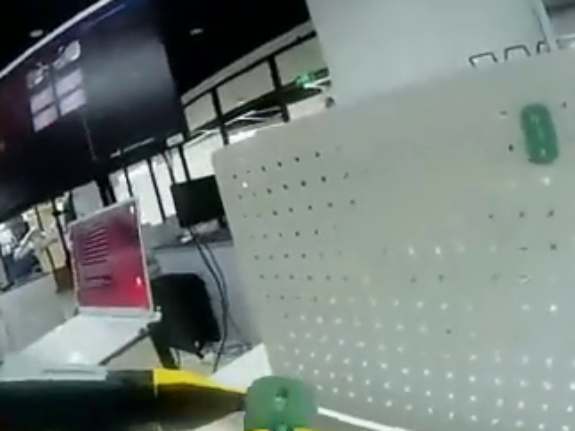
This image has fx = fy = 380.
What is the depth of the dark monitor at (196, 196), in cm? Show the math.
True size ≈ 35.3 cm
Edge pixels: (193, 181), (202, 223)
Apparent size = √((202 − 193)² + (223 − 181)²) = 43 px
Distance from the camera = focal length × true size ÷ apparent size = 380 × 35.3 ÷ 43 = 312.0 cm
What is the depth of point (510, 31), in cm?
187.1
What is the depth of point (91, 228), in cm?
83.3
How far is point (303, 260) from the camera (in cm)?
41.6
